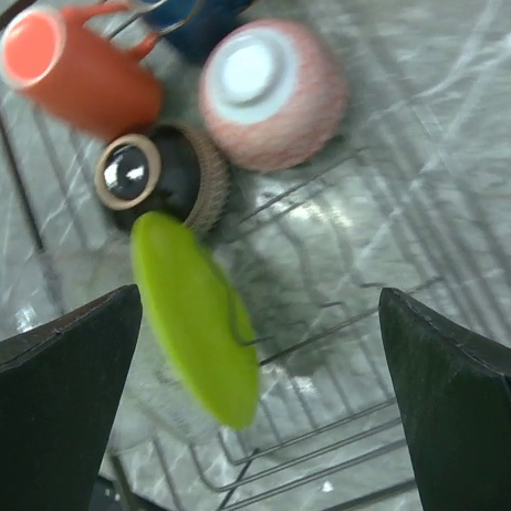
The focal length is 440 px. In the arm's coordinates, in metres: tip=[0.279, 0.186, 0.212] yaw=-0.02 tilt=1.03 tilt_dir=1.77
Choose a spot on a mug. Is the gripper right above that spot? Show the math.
Mug: at (89, 82)
Spot straight below the gripper: (360, 295)
Error right in the picture ≈ -0.173 m
Error up in the picture ≈ 0.154 m
Picture right, in the arm's axes = (cos(yaw), sin(yaw)) = (cos(-0.02), sin(-0.02)) = (1.000, -0.020)
Picture up, in the arm's axes = (-sin(yaw), cos(yaw)) = (0.020, 1.000)
Move = error right · picture right + error up · picture up = -0.173 · (1.000, -0.020) + 0.154 · (0.020, 1.000) = (-0.170, 0.157) m
Target = tip + move = (0.279, 0.186) + (-0.170, 0.157) = (0.109, 0.343) m
Distance to move = √((-0.170)² + 0.157²) = 0.231 m
Lined up (within 0.02 m)? 0.231 ≥ 0.02, so no
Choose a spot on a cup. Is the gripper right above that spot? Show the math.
Cup: at (165, 167)
Spot straight below the gripper: (360, 295)
Error right in the picture ≈ -0.124 m
Error up in the picture ≈ 0.092 m
Picture right, in the arm's axes = (cos(yaw), sin(yaw)) = (cos(-0.02), sin(-0.02)) = (1.000, -0.020)
Picture up, in the arm's axes = (-sin(yaw), cos(yaw)) = (0.020, 1.000)
Move = error right · picture right + error up · picture up = -0.124 · (1.000, -0.020) + 0.092 · (0.020, 1.000) = (-0.122, 0.094) m
Target = tip + move = (0.279, 0.186) + (-0.122, 0.094) = (0.157, 0.280) m
Distance to move = √((-0.122)² + 0.094²) = 0.154 m
Lined up (within 0.02 m)? 0.154 ≥ 0.02, so no
